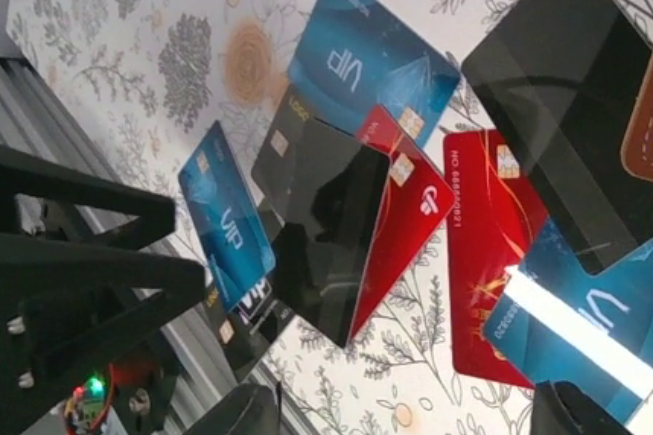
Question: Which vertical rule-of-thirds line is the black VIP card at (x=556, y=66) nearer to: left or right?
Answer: right

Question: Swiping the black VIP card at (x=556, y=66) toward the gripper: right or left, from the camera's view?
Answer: left

